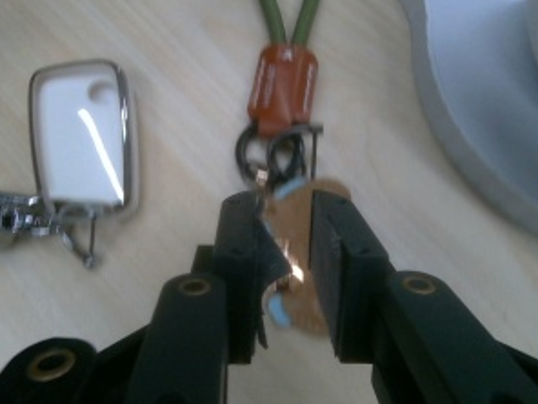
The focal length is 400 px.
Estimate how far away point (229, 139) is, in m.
0.17
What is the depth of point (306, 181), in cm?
15.7
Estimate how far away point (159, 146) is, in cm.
16.7
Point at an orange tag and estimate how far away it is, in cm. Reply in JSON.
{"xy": [288, 66], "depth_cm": 15.9}
